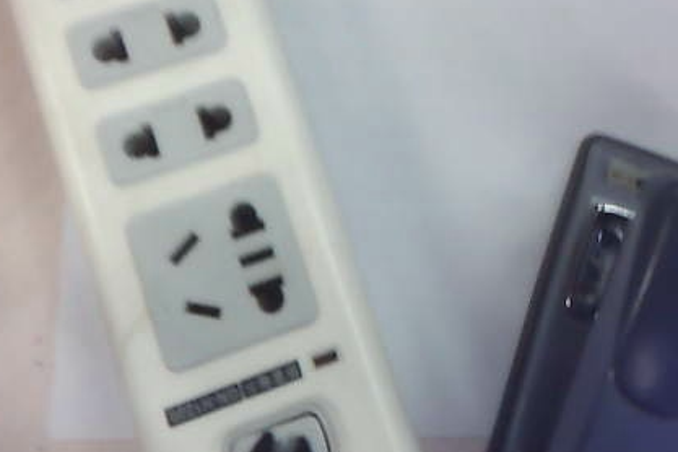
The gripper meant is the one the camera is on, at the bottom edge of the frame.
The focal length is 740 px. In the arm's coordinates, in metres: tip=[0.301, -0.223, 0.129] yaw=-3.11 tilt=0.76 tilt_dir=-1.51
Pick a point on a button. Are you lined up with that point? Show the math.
Button: at (303, 423)
Spot straight below the gripper: (317, 407)
Offset right in the image: about -0.003 m
Offset up in the image: about -0.003 m
Image right, in the arm's axes = (cos(yaw), sin(yaw)) = (cos(-3.11), sin(-3.11)) = (-1.000, -0.032)
Image up, in the arm's axes = (-sin(yaw), cos(yaw)) = (0.032, -1.000)
Move = offset right * image right + offset up * image up = -0.003 * (-1.000, -0.032) + (-0.003) * (0.032, -1.000) = (0.003, 0.003) m
New position = tip + move = (0.301, -0.223) + (0.003, 0.003) = (0.304, -0.220) m
Distance to move = sqrt(0.003^2 + 0.003^2) = 0.004 m
Lined up (within 0.02 m)? 0.004 < 0.02, so yes
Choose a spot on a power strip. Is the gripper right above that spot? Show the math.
Power strip: at (241, 330)
Spot straight below the gripper: (317, 407)
Offset right in the image: about -0.017 m
Offset up in the image: about 0.016 m
Image right, in the arm's axes = (cos(yaw), sin(yaw)) = (cos(-3.11), sin(-3.11)) = (-1.000, -0.032)
Image up, in the arm's axes = (-sin(yaw), cos(yaw)) = (0.032, -1.000)
Move = offset right * image right + offset up * image up = -0.017 * (-1.000, -0.032) + 0.016 * (0.032, -1.000) = (0.018, -0.015) m
New position = tip + move = (0.301, -0.223) + (0.018, -0.015) = (0.319, -0.238) m
Distance to move = sqrt(0.018^2 + (-0.015)^2) = 0.023 m
Lined up (within 0.02 m)? 0.023 >= 0.02, so no
